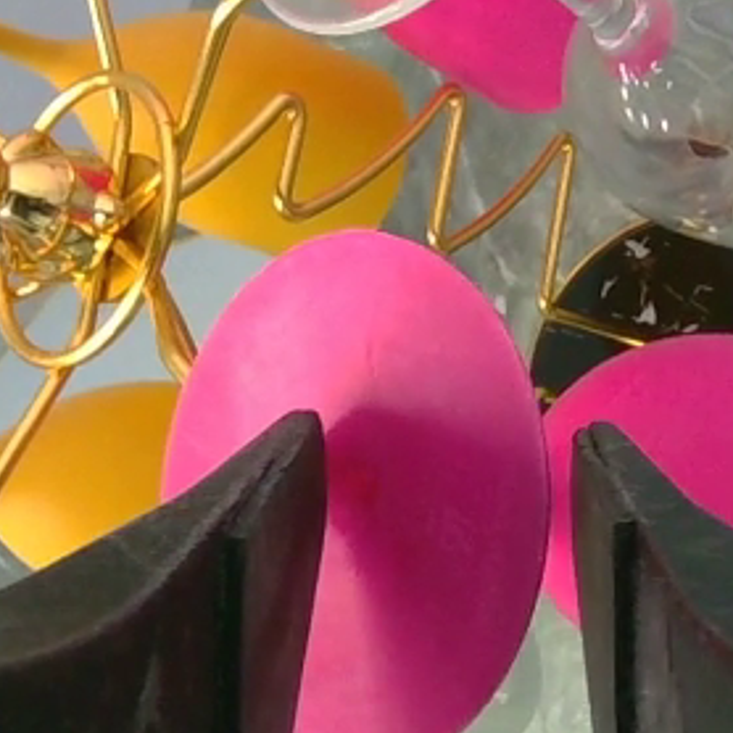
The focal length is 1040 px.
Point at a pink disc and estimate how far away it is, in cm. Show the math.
Pixel: (357, 330)
Edge pixels: (268, 268), (477, 715)
Size in pixels = √((477 - 268)² + (715 - 268)²) = 493 px
Physical size ≈ 7.1 cm
Distance from the camera = focal length · physical size / size in pixels = 1040 · 7.1 / 493 = 15.0 cm
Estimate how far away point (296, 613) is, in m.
0.138
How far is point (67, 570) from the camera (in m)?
0.090
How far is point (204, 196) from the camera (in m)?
0.350
